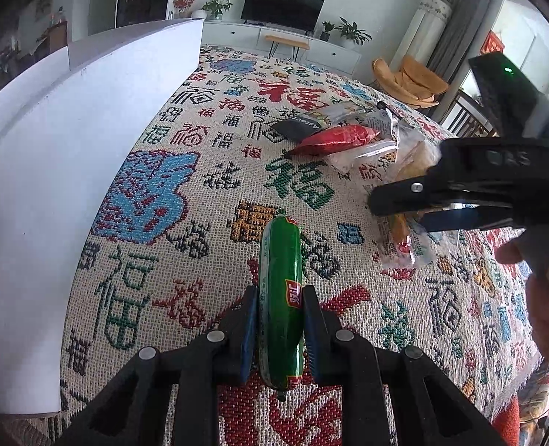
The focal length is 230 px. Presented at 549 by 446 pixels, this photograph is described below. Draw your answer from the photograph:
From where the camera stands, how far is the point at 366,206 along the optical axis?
0.660 feet

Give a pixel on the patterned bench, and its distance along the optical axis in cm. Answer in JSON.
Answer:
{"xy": [209, 186], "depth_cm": 17.2}

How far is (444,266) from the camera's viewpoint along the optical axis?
0.182 metres

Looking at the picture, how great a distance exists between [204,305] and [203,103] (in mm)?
239

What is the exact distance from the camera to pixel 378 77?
1556mm

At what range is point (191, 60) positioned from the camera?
279 mm

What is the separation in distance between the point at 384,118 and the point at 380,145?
71mm

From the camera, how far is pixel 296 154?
8.64 inches

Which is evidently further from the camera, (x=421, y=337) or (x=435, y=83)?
(x=435, y=83)

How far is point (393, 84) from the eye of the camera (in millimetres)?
1476

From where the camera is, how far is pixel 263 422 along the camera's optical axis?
0.285ft

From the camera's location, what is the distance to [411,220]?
8.11 inches

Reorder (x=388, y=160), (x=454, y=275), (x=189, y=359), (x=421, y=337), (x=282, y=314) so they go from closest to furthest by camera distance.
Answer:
(x=189, y=359) → (x=282, y=314) → (x=421, y=337) → (x=454, y=275) → (x=388, y=160)

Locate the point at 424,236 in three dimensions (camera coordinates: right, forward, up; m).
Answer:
(0.155, 0.200, -0.012)

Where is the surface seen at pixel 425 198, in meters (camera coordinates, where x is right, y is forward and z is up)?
(0.076, 0.096, 0.013)

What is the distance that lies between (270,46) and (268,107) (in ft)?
8.318

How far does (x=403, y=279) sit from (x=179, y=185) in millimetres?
195

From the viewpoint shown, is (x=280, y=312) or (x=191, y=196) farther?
(x=191, y=196)
